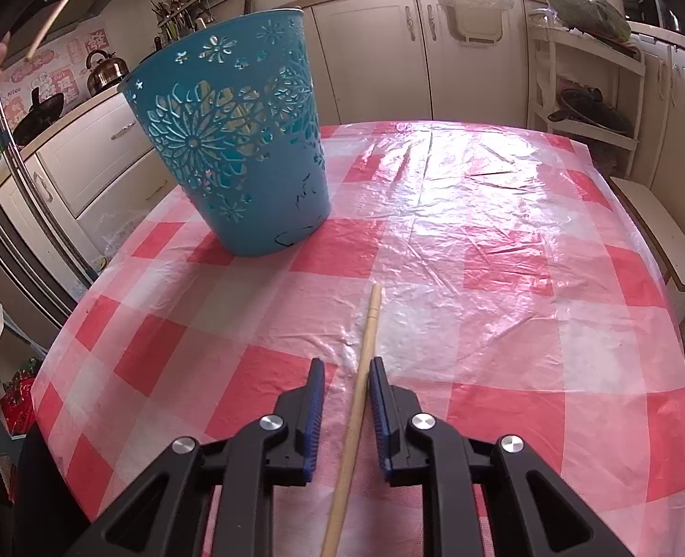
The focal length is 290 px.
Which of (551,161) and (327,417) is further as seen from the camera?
(551,161)

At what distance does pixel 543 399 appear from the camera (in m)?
0.09

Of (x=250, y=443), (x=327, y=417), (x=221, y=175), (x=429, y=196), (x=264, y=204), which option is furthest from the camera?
(x=429, y=196)

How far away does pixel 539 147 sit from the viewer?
241mm

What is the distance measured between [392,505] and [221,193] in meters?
0.19

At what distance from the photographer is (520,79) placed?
0.68 metres

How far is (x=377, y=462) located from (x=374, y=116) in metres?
1.17

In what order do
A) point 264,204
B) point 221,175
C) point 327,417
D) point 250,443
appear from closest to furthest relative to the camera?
point 250,443
point 327,417
point 221,175
point 264,204

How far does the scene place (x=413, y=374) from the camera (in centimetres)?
12.2

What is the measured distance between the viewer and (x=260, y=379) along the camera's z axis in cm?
13.7

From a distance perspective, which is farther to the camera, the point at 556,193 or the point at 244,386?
the point at 556,193

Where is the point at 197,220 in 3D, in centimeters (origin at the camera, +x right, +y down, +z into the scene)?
(-15.4, -6.3, 27.4)

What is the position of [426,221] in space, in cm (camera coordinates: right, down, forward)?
(5.9, -4.1, 19.4)

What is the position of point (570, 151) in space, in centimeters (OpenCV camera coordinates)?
(26.5, -15.6, 23.4)

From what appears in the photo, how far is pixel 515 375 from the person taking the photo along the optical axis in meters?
0.11

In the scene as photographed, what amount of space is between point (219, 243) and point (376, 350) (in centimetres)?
17.0

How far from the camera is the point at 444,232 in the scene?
0.600 feet

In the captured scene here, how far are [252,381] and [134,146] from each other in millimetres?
1296

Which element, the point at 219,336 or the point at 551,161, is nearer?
the point at 219,336

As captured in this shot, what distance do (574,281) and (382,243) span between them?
0.13 metres

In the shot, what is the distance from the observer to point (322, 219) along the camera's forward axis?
214mm

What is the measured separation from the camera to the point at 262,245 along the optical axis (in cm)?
19.9

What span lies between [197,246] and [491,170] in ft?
0.91
